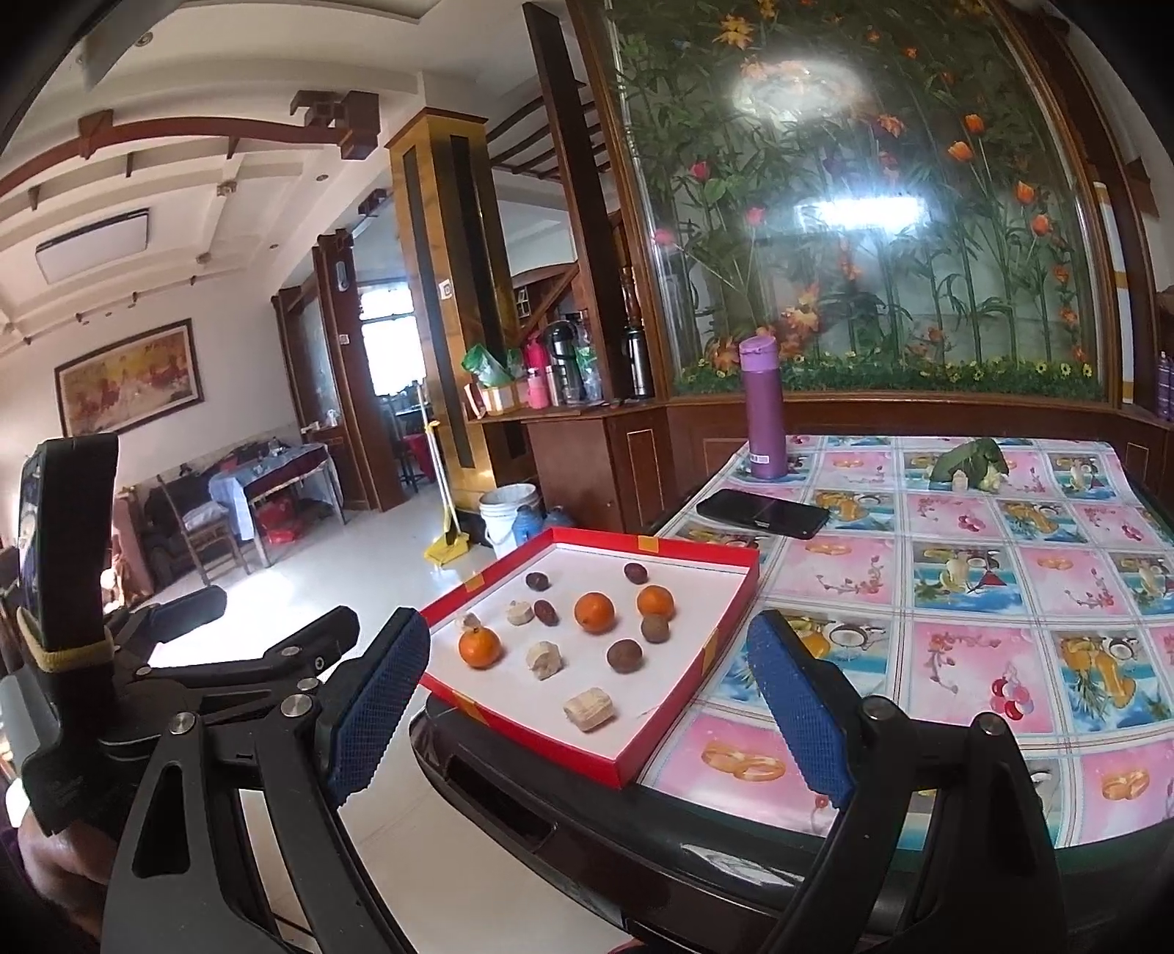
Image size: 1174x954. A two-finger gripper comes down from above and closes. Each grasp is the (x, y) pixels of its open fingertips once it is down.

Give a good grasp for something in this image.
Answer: [[560, 737], [621, 697]]

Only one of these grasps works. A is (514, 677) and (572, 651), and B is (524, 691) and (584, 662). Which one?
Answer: A

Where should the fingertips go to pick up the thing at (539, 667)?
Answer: [[507, 682], [581, 649]]

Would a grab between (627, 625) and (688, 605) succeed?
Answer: Yes

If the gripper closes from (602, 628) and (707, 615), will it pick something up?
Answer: No

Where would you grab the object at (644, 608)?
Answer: [[630, 625], [685, 611]]

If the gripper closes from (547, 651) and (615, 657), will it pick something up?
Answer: No

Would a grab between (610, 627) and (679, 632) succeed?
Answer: No

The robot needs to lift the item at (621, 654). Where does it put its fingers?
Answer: [[597, 678], [652, 649]]

